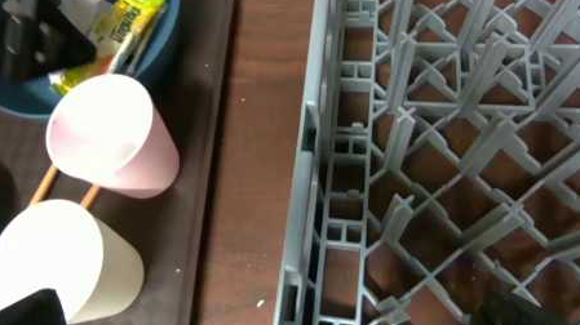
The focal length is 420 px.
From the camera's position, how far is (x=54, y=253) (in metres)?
0.242

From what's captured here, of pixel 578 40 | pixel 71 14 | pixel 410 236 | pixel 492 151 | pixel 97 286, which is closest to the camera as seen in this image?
pixel 97 286

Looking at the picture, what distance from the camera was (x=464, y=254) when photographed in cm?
29.5

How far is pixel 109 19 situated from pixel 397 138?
0.280m

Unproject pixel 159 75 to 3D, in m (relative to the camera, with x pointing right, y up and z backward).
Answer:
(-0.115, 0.077, -0.364)

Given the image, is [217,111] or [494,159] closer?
[494,159]

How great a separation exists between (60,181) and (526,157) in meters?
0.373

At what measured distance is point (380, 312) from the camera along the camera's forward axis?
0.282m

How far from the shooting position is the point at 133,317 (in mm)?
305

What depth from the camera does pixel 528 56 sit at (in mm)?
333

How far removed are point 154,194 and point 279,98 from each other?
13.2 cm

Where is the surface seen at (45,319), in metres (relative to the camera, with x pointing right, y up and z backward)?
(-0.050, -0.032, -0.082)

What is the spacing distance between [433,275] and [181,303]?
0.587 feet

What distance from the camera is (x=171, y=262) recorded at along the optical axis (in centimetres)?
31.7

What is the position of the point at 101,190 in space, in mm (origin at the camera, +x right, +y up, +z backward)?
(-161, -24, -348)

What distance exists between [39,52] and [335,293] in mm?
276

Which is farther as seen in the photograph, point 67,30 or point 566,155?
point 67,30

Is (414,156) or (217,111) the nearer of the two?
(414,156)

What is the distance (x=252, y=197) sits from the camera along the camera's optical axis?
33.1 centimetres

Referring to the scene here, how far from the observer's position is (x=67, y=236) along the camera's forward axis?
244 millimetres

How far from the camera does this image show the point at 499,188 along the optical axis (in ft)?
0.976

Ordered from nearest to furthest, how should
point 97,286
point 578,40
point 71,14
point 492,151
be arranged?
point 97,286, point 492,151, point 578,40, point 71,14
